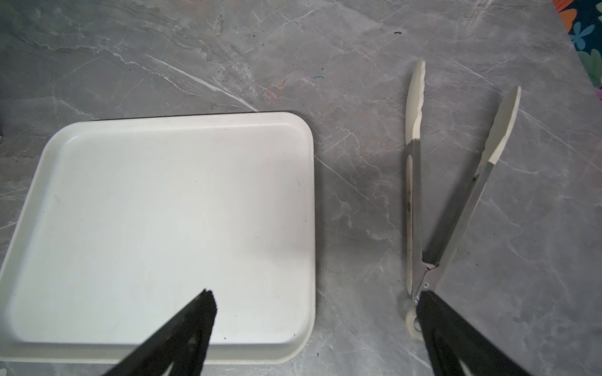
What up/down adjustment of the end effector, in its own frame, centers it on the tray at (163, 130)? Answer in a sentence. The gripper's vertical error to the tray at (163, 130), expressed in its own frame, is 1.0 inches up.
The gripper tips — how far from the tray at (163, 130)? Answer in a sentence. Measured at the fingertips, my distance to the tray at (163, 130) is 10.2 inches.
